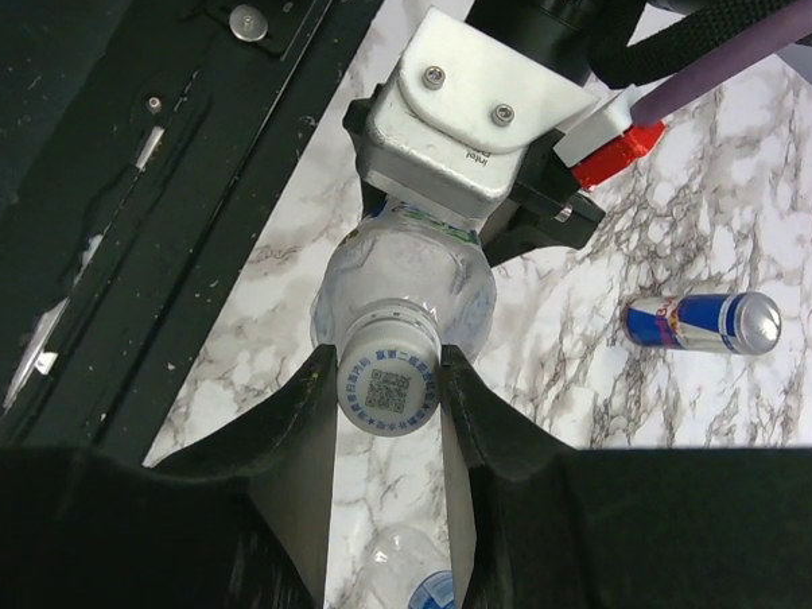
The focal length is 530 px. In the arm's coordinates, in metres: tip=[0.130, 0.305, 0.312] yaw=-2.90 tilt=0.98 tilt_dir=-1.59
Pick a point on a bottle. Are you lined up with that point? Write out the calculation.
Bottle: at (407, 289)
Spot straight below the gripper: (391, 358)
Gap right in the picture ≈ 0.012 m
Gap up in the picture ≈ 0.021 m
Picture right, in the arm's axes = (cos(yaw), sin(yaw)) = (cos(-2.90), sin(-2.90)) = (-0.971, -0.239)
Picture up, in the arm's axes = (-sin(yaw), cos(yaw)) = (0.239, -0.971)
Move = gap right × picture right + gap up × picture up = 0.012 × (-0.971, -0.239) + 0.021 × (0.239, -0.971) = (-0.007, -0.023) m
Target = tip + move = (0.130, 0.305) + (-0.007, -0.023) = (0.123, 0.282) m
Length of the move = √((-0.007)² + (-0.023)²) = 0.024 m
Lined up (within 0.02 m)? 0.024 ≥ 0.02, so no
